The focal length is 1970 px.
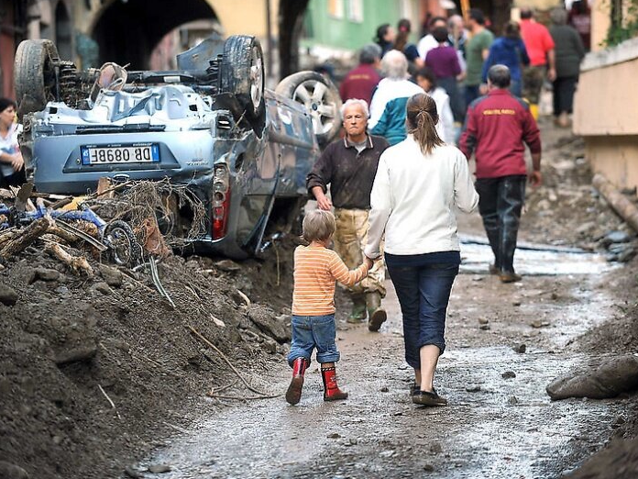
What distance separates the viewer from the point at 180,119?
1566 centimetres

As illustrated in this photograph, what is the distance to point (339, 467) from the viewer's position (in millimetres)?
9372

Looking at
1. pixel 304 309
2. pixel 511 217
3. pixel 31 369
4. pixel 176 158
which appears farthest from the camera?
pixel 511 217

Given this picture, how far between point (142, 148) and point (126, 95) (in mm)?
1219

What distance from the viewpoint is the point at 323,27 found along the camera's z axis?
6887 cm

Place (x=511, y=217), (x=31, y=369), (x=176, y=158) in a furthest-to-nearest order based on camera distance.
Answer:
(x=511, y=217), (x=176, y=158), (x=31, y=369)

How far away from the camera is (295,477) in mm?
9151

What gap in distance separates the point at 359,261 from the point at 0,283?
5631 millimetres

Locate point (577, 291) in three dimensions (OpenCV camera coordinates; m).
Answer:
(2.51, 0.50, 19.11)

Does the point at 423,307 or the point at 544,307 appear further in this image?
the point at 544,307

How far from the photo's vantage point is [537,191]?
29491mm

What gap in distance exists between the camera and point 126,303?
1227 centimetres

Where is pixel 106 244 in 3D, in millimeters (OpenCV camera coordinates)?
(-1431, 34, 13259)

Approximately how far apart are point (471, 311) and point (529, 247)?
658cm

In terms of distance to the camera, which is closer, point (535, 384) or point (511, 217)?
point (535, 384)

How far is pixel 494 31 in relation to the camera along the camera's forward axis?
57311mm

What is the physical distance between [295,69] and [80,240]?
37.6 metres

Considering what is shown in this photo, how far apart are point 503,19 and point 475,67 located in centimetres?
2741

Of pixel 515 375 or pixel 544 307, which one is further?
pixel 544 307

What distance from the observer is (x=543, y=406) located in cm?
1136

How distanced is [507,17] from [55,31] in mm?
19318

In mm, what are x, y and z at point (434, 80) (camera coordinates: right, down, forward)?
(1389, -1920, 23736)

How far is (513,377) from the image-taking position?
12766mm
